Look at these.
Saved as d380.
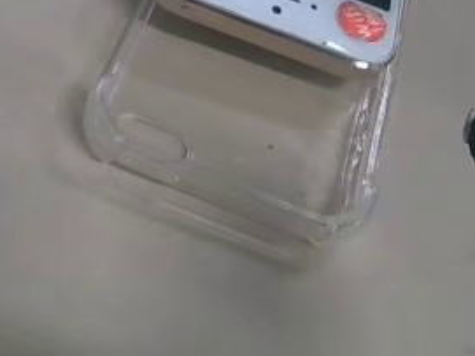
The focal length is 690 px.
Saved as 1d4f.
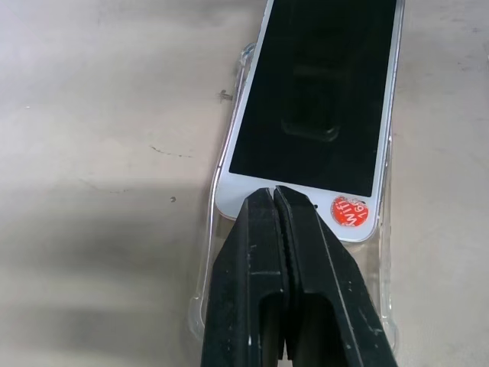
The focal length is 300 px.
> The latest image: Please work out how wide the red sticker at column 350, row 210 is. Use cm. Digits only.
1.2
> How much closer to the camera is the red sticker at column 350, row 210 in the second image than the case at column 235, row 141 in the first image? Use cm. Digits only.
3.9
